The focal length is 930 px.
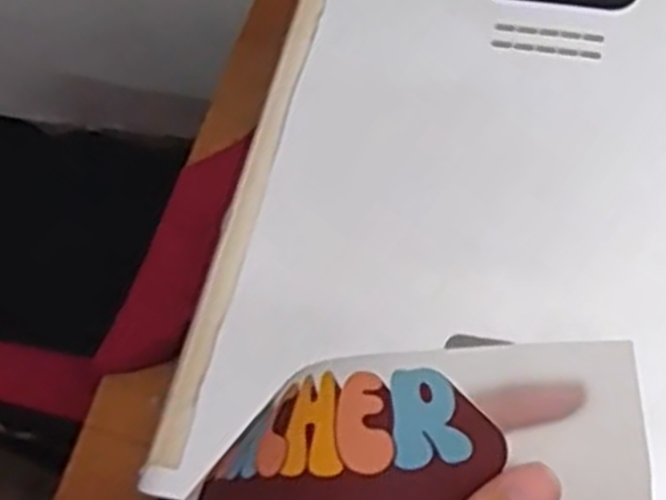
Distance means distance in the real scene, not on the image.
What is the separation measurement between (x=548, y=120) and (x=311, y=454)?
44.0cm

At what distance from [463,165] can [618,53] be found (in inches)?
5.67

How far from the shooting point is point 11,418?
1118 mm

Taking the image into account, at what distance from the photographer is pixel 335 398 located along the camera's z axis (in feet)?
0.935

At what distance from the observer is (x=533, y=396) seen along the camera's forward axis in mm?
272

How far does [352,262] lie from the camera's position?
658 millimetres

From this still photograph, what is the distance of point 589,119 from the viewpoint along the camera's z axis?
2.147 feet

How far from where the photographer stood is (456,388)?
10.70 inches

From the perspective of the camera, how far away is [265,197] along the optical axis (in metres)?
0.682

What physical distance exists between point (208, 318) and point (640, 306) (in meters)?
0.292

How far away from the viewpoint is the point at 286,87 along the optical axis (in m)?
0.716

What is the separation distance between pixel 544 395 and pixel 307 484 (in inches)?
2.97

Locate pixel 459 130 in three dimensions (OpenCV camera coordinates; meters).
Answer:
(0.093, -0.087, 0.675)

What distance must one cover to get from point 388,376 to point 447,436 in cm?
2.5

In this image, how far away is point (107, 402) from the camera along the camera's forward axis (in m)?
0.809

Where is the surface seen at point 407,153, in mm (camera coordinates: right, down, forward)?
(56, -70, 677)

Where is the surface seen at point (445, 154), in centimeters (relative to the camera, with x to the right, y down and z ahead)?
(8.3, -6.9, 67.1)
